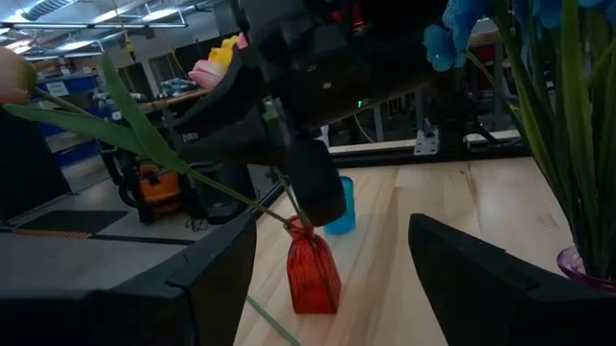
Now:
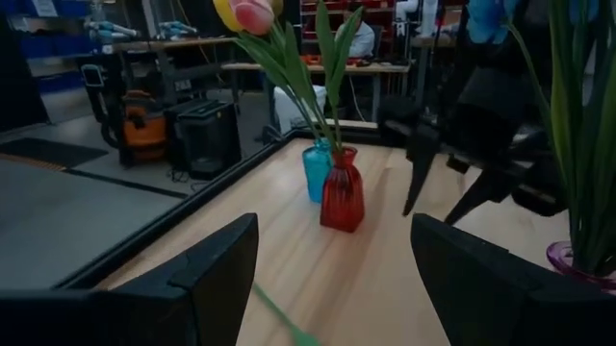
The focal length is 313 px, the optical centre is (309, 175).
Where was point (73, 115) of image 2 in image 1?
[92, 182]
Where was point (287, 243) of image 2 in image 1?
hidden
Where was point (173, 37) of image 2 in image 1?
[175, 93]
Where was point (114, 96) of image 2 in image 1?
[127, 158]
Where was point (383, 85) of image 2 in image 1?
[382, 104]
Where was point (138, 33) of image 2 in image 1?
[142, 95]
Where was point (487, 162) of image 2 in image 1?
moved
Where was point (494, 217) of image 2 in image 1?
[512, 220]
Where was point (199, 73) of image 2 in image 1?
hidden
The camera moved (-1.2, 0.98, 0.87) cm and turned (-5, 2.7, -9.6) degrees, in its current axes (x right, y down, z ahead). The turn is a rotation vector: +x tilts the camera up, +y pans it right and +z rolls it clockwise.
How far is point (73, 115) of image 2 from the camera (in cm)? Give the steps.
Match in image 1: (92, 182)
Lens distortion: small
With the camera's turn undone = (92, 182) rotated by (5, -2.7, 9.6) degrees = (72, 115)
Shift in x = 72 - 73 = -1 px, too small to triangulate
Estimated depth: about 402.6 cm
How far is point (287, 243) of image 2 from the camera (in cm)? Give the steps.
Match in image 1: hidden, so can't triangulate
Estimated depth: about 41.6 cm
